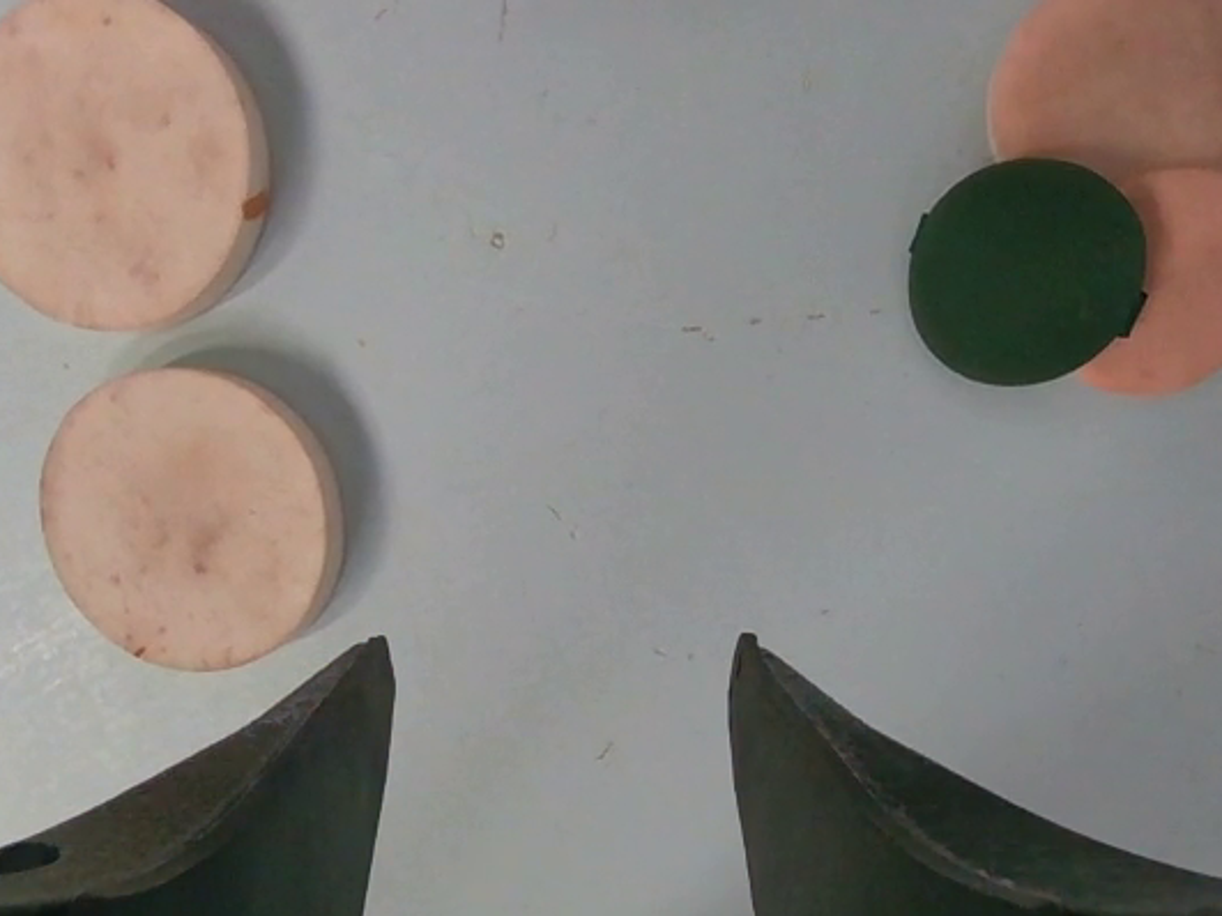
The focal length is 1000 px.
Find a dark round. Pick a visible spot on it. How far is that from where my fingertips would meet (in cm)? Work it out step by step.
Where the fingertips would meet: pixel (557, 665), depth ≈ 14.9 cm
Dark round: pixel (1029, 247), depth ≈ 22.7 cm
Ahead = object depth - fingertip depth = 22.7 - 14.9 = 7.8 cm
Right of the fingertips ≈ 10.8 cm
Down from the fingertips ≈ -8.7 cm
Total distance = √(ahead² + right² + down²) = √(7.8² + 10.8² + (-8.7)²) = 15.9 cm
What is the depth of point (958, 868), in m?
0.070
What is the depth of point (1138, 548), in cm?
25.3
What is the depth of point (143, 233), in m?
0.266
